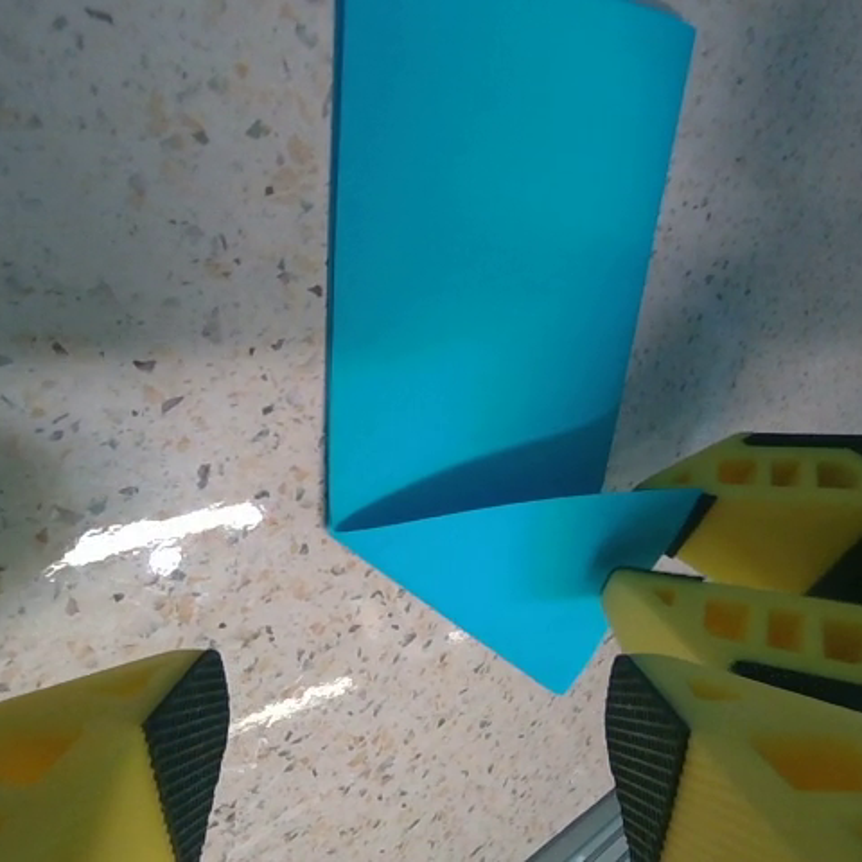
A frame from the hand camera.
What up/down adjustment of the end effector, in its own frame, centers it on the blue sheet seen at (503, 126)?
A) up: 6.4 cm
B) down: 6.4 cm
A
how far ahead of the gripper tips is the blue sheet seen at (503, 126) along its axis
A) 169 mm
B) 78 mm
B
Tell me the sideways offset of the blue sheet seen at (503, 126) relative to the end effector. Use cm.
Right: 1.6 cm.
